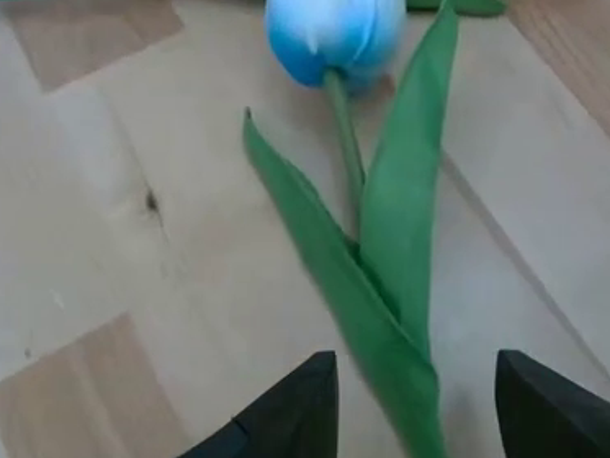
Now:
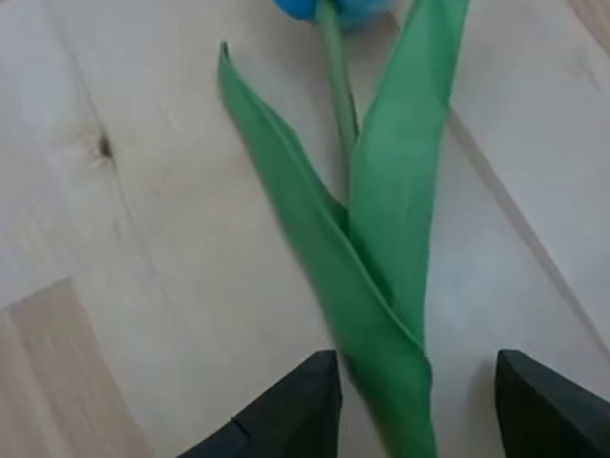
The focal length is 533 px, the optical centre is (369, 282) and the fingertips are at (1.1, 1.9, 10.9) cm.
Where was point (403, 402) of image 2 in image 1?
[415, 406]
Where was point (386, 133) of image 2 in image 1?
[389, 177]
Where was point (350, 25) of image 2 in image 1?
[354, 89]
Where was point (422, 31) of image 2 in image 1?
[415, 90]
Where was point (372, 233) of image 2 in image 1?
[381, 263]
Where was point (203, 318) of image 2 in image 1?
[238, 342]
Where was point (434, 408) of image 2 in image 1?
[441, 410]
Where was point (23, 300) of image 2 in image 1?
[89, 333]
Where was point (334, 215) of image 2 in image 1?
[348, 249]
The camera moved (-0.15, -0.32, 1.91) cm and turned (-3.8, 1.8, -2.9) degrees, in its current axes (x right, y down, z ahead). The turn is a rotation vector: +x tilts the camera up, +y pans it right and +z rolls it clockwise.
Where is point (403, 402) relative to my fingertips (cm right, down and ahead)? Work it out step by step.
Same point in image 1: (415, 406)
Lens distortion: small
Corrected for the turn = (415, 406) rotated by (3.8, -1.8, 2.9) degrees = (392, 371)
Shift in y = 371 - 402 = -31 px
Pixels from centre = 371 - 282 = 89 px
Depth = (focal length × move down - pixels from centre × move ahead) / shift = (533 × (-0.32) - 89 × 1.91) / (-31) = (-170.56 - 169.99) / (-31) = -340.55 / (-31) = 11.0 cm
Right of the camera = (x - centre x) × depth / focal length = (403 - 369) × 11.0 / 533 = 0.7 cm
Down from the camera = (y - centre y) × depth / focal length = (402 - 282) × 11.0 / 533 = 2.5 cm
From the fingertips = (right, down, depth) - fingertips = (0.7, 2.5, 11.0) - (1.1, 1.9, 10.9) = (-0.4, 0.6, 0.1) cm
If I closed now, would that point be between the fingertips? yes
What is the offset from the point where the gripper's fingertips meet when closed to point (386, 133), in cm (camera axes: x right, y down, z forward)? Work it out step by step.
Same point in image 1: (389, 177)
Lens distortion: small
Corrected for the turn = (389, 177) rotated by (3.8, -1.8, 2.9) degrees = (379, 141)
Shift in y = 141 - 133 = 8 px, too small to triangulate
Estimated depth ≈ 10.4 cm
Right of the camera = (x - centre x) × depth / focal length = (386 - 369) × 10.4 / 533 = 0.3 cm
Down from the camera = (y - centre y) × depth / focal length = (133 - 282) × 10.4 / 533 = -2.9 cm
From the fingertips = (right, down, depth) - fingertips = (0.3, -2.9, 10.4) - (1.1, 1.9, 10.9) = (-0.8, -4.8, -0.5) cm
If I closed now, would that point be between the fingertips? no
